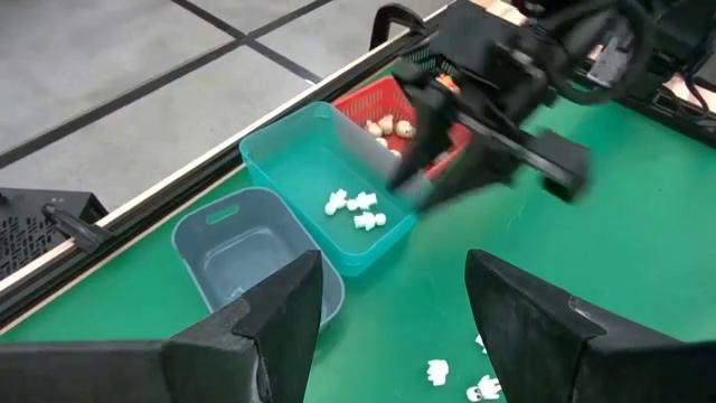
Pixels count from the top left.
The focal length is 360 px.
> In the photo, does the teal bin seen at [284, 168] appear to the left of the hand?
Yes
> How far is the teal bin seen at [284, 168] beyond where the jaws currently end, along the gripper axis, in cm? Just the number.
33.8
> What depth would a depth sensor at the camera report for the red bin seen at [382, 121], in cm? Just the number.
50.3
